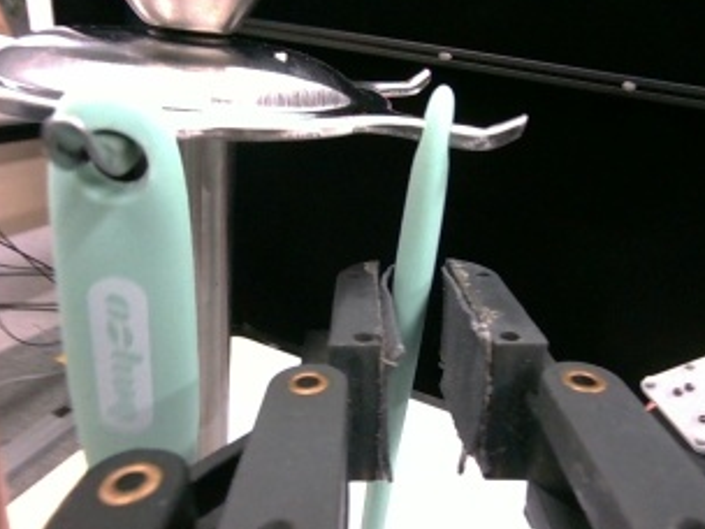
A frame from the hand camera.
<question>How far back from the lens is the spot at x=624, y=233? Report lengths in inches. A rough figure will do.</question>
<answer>Around 41in</answer>
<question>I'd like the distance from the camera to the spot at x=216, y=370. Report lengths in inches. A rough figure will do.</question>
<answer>Around 5in</answer>
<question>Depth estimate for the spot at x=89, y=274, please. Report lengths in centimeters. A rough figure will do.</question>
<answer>Around 6cm</answer>
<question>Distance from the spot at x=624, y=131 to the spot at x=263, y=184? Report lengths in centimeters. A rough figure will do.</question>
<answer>Around 87cm</answer>
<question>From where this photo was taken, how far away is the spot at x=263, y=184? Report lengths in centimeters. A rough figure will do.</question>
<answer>Around 136cm</answer>
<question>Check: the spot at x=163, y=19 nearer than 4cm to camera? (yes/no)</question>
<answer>No</answer>
